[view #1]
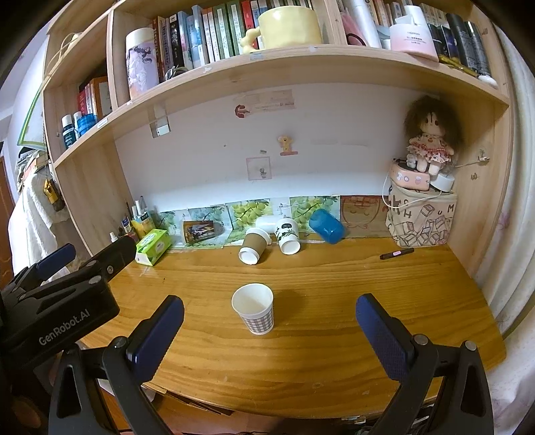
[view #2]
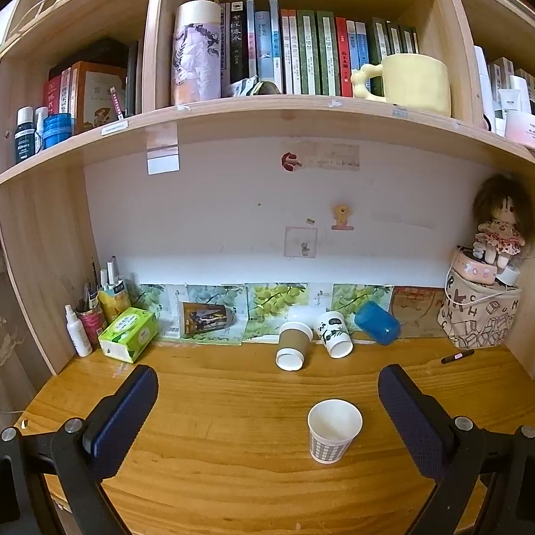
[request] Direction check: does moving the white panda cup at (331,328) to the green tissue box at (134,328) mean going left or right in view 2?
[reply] Left.
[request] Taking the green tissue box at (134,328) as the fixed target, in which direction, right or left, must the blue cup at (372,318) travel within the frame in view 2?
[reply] Left.
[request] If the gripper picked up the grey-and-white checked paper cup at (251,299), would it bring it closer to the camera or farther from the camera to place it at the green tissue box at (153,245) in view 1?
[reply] Farther.
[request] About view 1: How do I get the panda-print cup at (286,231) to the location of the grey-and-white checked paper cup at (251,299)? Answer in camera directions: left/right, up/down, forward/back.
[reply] Left 7.8 cm, down 12.7 cm and back 18.5 cm.
